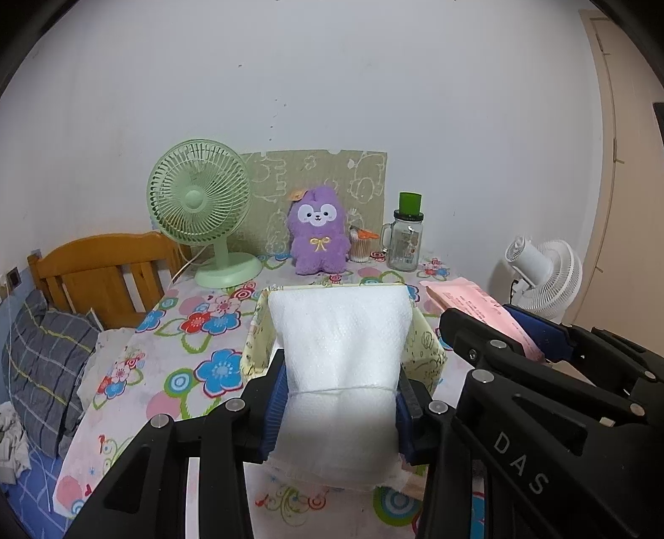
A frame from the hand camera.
Q1. What's the camera depth reading for the spot at column 278, row 216?
A. 67.1 centimeters
B. 32.8 centimeters
A1. A

Q2. How far is the spot at column 358, row 253 from where the picture was taken?
A. 40.7 centimeters
B. 64.9 centimeters
C. 103.5 centimeters
A2. B

Q3. Compare the depth of the spot at column 478, row 163 and the spot at column 446, row 289; which is closer to the camera?
A. the spot at column 478, row 163
B. the spot at column 446, row 289
A3. B

Q4. Report the point-to-point distance between the spot at column 446, row 289 and the spot at column 478, row 163.
A. 70.9 centimeters
B. 33.4 centimeters
A4. A

